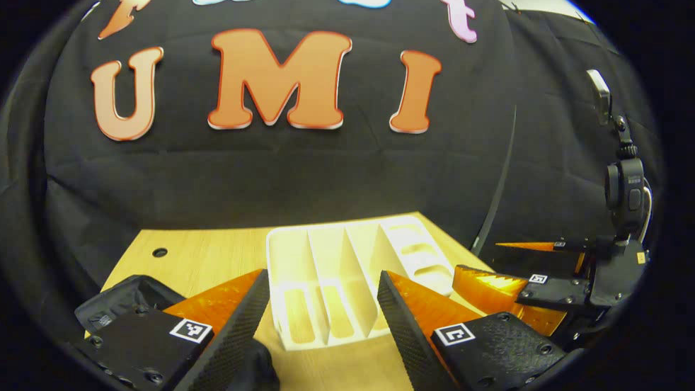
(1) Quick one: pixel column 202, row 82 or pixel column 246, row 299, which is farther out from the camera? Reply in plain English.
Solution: The more distant is pixel column 202, row 82.
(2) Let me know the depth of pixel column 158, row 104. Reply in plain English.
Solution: Its depth is about 16.2 in.
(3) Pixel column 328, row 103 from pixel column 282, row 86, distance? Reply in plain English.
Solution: About 5.4 in apart.
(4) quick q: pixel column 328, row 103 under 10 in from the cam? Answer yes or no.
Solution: no
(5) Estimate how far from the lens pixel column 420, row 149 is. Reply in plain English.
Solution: 28.5 in or so.
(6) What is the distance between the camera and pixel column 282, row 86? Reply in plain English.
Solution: Depth: 19.6 in.
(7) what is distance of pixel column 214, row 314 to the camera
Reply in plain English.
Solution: About 3.0 in from the camera.
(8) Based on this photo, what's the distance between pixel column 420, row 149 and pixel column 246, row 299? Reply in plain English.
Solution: I get 28.9 in.
